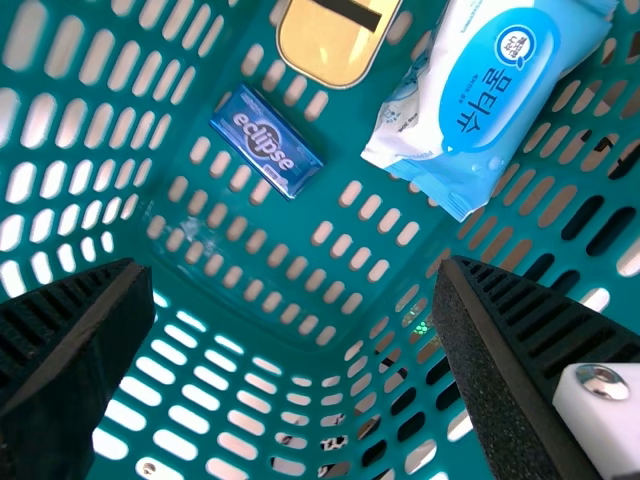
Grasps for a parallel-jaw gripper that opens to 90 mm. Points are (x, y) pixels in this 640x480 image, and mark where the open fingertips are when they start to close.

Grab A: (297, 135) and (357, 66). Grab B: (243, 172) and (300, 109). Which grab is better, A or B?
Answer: B

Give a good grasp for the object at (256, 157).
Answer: [[243, 172], [300, 108]]

